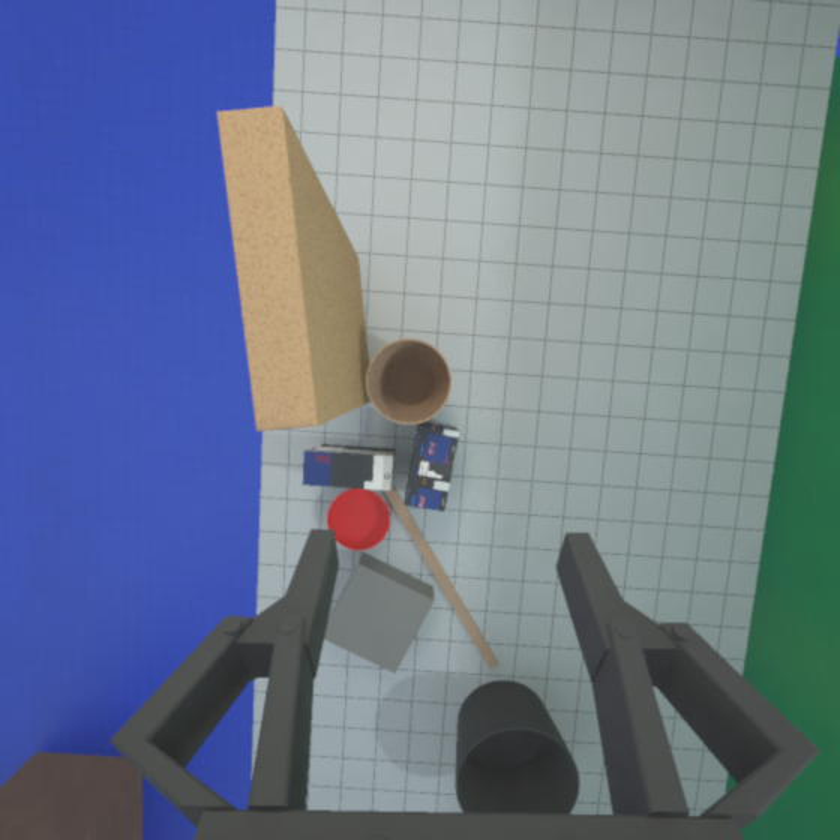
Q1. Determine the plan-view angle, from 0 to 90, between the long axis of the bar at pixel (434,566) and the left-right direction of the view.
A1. approximately 60°

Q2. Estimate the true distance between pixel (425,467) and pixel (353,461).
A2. approximately 7.2 cm

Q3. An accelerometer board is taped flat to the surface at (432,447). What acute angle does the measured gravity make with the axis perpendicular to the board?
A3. approximately 0°

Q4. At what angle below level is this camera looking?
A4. approximately 85°

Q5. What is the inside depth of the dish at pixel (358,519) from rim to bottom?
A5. approximately 1.3 cm

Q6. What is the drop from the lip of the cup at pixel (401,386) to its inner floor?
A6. approximately 7.9 cm

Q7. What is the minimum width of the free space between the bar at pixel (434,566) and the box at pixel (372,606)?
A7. approximately 0.8 cm

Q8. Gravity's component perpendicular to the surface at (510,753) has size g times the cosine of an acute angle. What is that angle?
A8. approximately 0°

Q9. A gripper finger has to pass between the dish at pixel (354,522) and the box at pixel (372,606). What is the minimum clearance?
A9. approximately 0.7 cm

